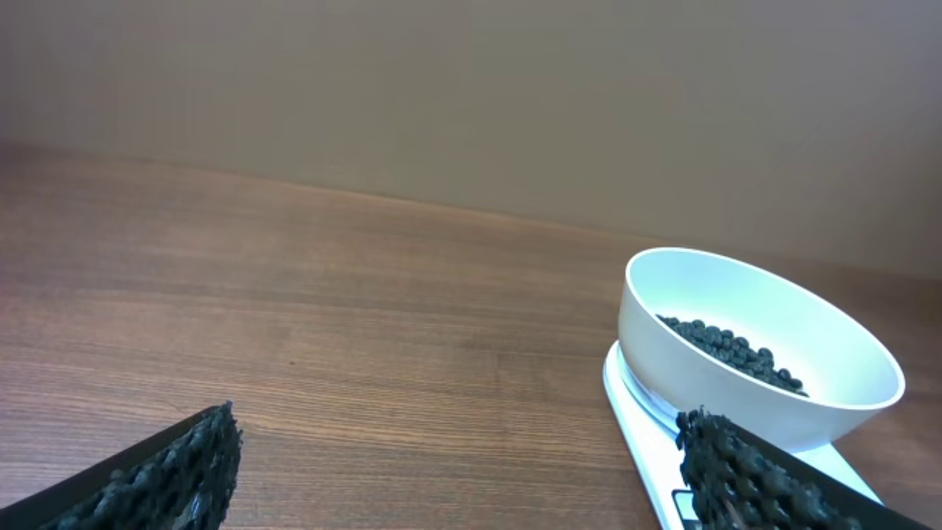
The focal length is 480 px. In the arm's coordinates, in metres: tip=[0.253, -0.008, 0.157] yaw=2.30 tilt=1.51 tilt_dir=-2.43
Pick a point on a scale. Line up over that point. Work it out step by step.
Scale: at (649, 429)
Spot straight below the gripper: below the image
Offset right in the image ≈ 0.145 m
Offset up in the image ≈ 0.152 m
Image right, in the arm's axes = (cos(yaw), sin(yaw)) = (cos(2.30), sin(2.30)) = (-0.666, 0.746)
Image up, in the arm's axes = (-sin(yaw), cos(yaw)) = (-0.746, -0.666)
Move = offset right · image right + offset up · image up = 0.145 · (-0.666, 0.746) + 0.152 · (-0.746, -0.666) = (-0.210, 0.007) m
Target = tip + move = (0.253, -0.008) + (-0.210, 0.007) = (0.043, -0.001) m
Distance to move = √((-0.210)² + 0.007²) = 0.210 m
Lined up before moving (within 0.02 m)? 0.210 ≥ 0.02, so no
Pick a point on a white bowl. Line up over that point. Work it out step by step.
White bowl: at (685, 284)
Spot straight below the gripper: below the image
Offset right in the image ≈ 0.191 m
Offset up in the image ≈ 0.260 m
Image right, in the arm's axes = (cos(yaw), sin(yaw)) = (cos(2.30), sin(2.30)) = (-0.666, 0.746)
Image up, in the arm's axes = (-sin(yaw), cos(yaw)) = (-0.746, -0.666)
Move = offset right · image right + offset up · image up = 0.191 · (-0.666, 0.746) + 0.260 · (-0.746, -0.666) = (-0.321, -0.031) m
Target = tip + move = (0.253, -0.008) + (-0.321, -0.031) = (-0.068, -0.039) m
Distance to move = √((-0.321)² + (-0.031)²) = 0.322 m
Lined up before moving (within 0.02 m)? 0.322 ≥ 0.02, so no
